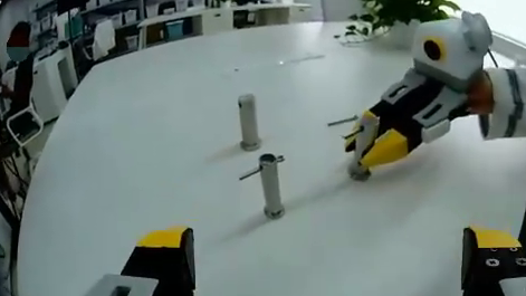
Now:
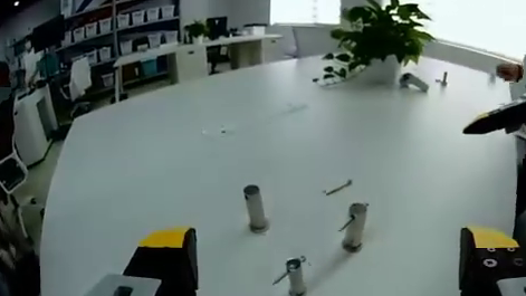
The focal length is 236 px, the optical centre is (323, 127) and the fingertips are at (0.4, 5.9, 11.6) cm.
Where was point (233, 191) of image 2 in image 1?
[233, 117]
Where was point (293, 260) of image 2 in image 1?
[267, 155]
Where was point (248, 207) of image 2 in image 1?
[241, 119]
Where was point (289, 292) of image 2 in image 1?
[265, 210]
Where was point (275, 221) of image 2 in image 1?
[268, 143]
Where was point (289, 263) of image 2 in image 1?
[263, 158]
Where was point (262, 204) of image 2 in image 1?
[256, 120]
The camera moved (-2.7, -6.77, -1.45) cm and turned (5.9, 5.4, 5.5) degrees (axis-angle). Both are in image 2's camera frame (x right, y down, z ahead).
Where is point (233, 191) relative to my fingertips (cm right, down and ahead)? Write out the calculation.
Match in image 1: (233, 117)
Lens distortion: too large to triangulate
Estimated depth ~ 33.5 cm
Right of the camera ~ -13.7 cm
Down from the camera ~ 9.8 cm
Offset = (right, down, depth) - fingertips = (-13.7, 9.8, 33.5) - (0.4, 5.9, 11.6) = (-14.1, 3.9, 21.9) cm
Between the fingers? no
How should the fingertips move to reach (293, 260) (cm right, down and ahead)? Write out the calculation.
Match in image 1: (267, 155)
Lens distortion: too large to triangulate
Estimated depth ~ 17.4 cm
Right of the camera ~ -2.5 cm
Down from the camera ~ 11.2 cm
Offset = (right, down, depth) - fingertips = (-2.5, 11.2, 17.4) - (0.4, 5.9, 11.6) = (-2.9, 5.3, 5.8) cm
Between the fingers? no
